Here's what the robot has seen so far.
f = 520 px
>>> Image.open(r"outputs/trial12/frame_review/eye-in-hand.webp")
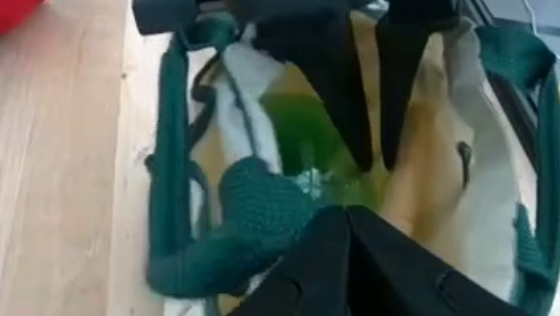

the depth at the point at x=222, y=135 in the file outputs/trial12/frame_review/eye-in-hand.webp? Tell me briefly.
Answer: Approximately 16.4 cm.
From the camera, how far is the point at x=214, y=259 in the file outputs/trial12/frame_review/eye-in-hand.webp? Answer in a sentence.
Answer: The camera is 14.1 cm from the point at x=214, y=259 in the file outputs/trial12/frame_review/eye-in-hand.webp.
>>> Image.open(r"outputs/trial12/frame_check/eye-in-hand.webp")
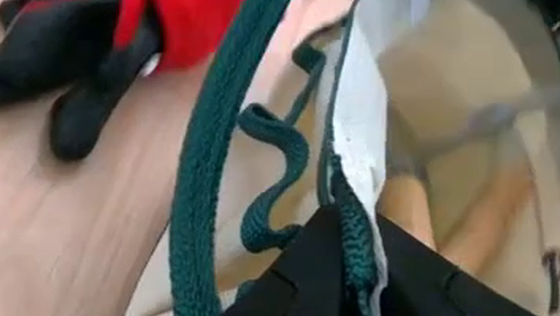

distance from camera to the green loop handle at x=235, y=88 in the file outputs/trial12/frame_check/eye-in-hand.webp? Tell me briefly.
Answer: About 11.7 cm.
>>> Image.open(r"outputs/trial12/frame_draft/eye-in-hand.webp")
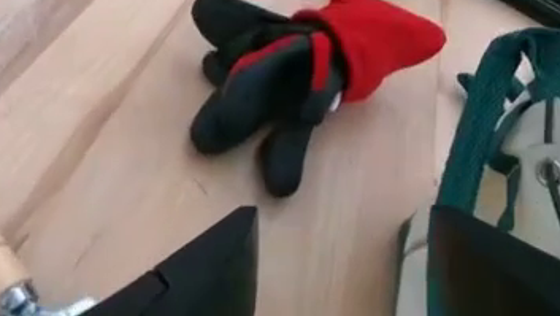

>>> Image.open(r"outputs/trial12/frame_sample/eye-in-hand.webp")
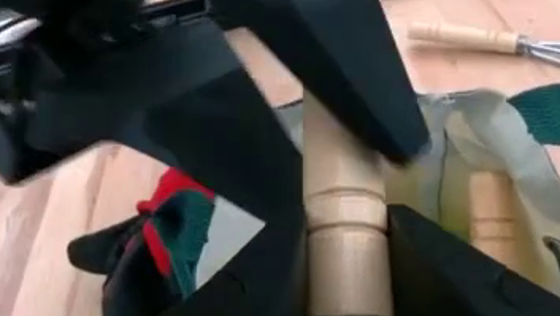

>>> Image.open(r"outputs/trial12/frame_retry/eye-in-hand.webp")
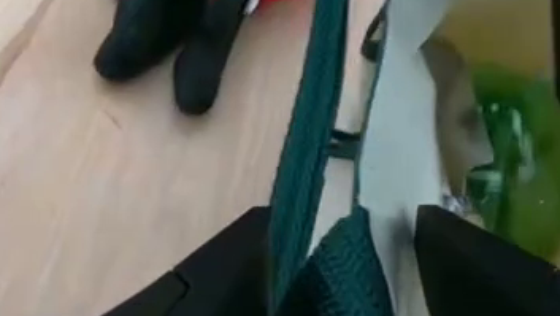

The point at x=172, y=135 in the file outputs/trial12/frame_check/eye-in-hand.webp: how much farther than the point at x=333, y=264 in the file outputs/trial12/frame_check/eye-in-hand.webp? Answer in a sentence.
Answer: I'd say 20.8 cm.
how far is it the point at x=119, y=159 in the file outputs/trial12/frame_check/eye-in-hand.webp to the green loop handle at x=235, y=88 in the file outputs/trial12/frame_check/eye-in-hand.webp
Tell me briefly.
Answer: Straight line: 15.8 cm.
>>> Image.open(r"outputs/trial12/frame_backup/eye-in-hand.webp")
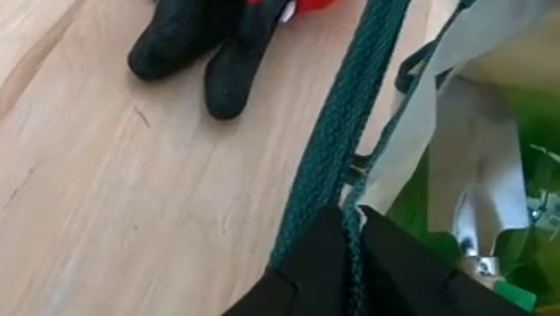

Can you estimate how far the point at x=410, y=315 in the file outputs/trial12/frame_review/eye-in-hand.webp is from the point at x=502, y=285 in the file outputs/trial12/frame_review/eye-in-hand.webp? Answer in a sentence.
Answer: It's about 8.8 cm.
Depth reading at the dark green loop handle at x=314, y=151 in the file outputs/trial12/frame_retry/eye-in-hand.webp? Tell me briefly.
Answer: Around 12.1 cm.
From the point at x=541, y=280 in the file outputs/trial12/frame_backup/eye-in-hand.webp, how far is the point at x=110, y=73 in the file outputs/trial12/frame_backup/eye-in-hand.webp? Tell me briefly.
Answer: Straight line: 21.2 cm.
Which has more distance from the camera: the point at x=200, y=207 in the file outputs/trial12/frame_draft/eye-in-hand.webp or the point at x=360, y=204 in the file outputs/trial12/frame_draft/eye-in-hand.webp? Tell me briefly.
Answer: Probably the point at x=360, y=204 in the file outputs/trial12/frame_draft/eye-in-hand.webp.
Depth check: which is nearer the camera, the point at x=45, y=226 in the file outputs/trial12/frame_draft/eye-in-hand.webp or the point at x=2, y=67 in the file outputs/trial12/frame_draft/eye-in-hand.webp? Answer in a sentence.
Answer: The point at x=45, y=226 in the file outputs/trial12/frame_draft/eye-in-hand.webp is nearer the lens.
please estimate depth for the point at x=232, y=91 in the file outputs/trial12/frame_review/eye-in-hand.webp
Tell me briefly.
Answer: Roughly 17.5 cm from the viewpoint.
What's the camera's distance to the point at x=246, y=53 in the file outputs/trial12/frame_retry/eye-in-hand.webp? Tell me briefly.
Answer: Roughly 28.2 cm.
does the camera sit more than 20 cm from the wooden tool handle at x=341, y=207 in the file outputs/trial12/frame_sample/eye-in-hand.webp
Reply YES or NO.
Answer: NO
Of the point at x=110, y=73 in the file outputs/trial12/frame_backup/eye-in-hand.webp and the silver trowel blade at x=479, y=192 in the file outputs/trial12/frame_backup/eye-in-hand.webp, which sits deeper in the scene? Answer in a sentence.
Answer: The point at x=110, y=73 in the file outputs/trial12/frame_backup/eye-in-hand.webp is the more distant one.
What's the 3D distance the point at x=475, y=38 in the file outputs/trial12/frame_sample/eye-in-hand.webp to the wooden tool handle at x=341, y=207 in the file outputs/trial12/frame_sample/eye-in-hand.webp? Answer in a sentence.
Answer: They're about 37.6 cm apart.
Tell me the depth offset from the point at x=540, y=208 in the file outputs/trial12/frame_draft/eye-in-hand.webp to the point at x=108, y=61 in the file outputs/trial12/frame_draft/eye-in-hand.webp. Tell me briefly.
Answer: Around 11.0 cm deeper.
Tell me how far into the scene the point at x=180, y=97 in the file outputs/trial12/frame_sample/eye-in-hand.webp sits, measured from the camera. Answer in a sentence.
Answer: I'd estimate 13.7 cm.
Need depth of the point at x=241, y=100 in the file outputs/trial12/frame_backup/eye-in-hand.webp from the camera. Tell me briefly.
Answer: Looks like 25.3 cm.
